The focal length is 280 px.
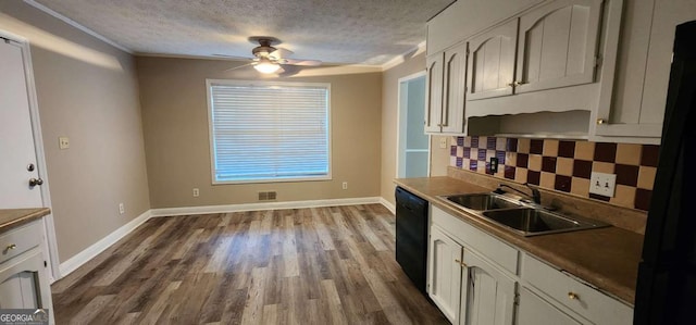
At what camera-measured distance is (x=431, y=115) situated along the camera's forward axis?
2.56 meters

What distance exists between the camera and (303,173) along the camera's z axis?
474 centimetres

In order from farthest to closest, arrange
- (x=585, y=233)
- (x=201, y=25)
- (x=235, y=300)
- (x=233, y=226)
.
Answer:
(x=233, y=226) → (x=201, y=25) → (x=235, y=300) → (x=585, y=233)

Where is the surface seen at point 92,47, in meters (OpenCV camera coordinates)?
(-2.77, -1.25, 3.05)

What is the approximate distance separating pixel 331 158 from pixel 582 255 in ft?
12.7

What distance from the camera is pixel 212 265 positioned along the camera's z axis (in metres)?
2.81

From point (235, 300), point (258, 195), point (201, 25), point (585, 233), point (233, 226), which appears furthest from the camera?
point (258, 195)

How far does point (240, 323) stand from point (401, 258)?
55.2 inches

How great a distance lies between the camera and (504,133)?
2.20 meters

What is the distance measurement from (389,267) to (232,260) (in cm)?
163

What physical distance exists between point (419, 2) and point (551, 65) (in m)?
1.23

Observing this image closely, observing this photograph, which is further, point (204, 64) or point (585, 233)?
point (204, 64)

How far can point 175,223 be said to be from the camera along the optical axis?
3979 millimetres

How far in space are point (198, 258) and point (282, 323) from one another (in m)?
1.48

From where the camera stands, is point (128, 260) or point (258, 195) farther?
point (258, 195)

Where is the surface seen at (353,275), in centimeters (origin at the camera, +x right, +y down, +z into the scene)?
(6, 106, 263)

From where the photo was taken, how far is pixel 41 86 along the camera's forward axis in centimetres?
238

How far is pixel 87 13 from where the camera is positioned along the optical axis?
8.23 feet

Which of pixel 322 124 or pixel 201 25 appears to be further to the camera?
pixel 322 124

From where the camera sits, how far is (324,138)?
4.72 meters

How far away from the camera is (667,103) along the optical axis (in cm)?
67

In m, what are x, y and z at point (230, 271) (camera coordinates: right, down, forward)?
(-1.14, 1.05, 2.71)

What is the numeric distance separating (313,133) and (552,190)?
11.5 feet
